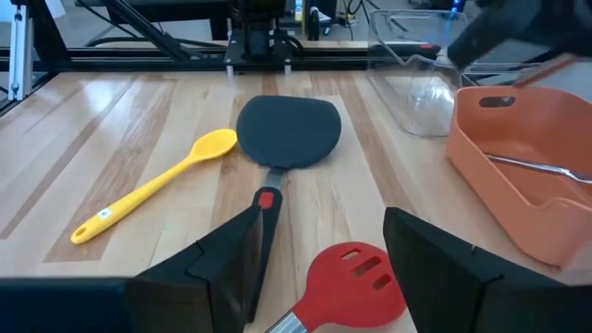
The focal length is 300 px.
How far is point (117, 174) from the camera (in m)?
0.337
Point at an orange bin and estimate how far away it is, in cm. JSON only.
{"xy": [527, 124], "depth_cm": 37.5}
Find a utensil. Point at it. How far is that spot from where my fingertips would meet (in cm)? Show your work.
Where the fingertips would meet: pixel (325, 219), depth ≈ 10.9 cm
Utensil: pixel (216, 142), depth ≈ 36.9 cm
Ahead = object depth − fingertip depth = 36.9 − 10.9 = 26.0 cm
Right of the fingertips ≈ -10.7 cm
Down from the fingertips ≈ -4.9 cm
Distance = √(ahead² + right² + down²) = √(26.0² + (-10.7)² + (-4.9)²) = 28.5 cm
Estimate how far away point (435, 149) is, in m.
0.391
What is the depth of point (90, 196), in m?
0.310
